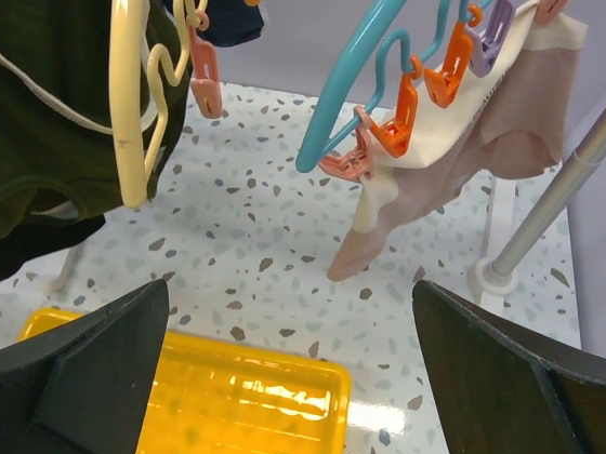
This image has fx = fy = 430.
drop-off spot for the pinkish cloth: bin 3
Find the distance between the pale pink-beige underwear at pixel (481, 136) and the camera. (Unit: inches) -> 16.7
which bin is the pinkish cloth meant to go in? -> bin 3
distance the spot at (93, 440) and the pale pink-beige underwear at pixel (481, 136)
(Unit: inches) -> 16.6
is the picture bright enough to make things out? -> yes, it's evenly lit and the main things are easy to see.
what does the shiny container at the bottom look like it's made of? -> it looks like glossy plastic.
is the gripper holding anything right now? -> no, there's nothing between the two dark fingers.
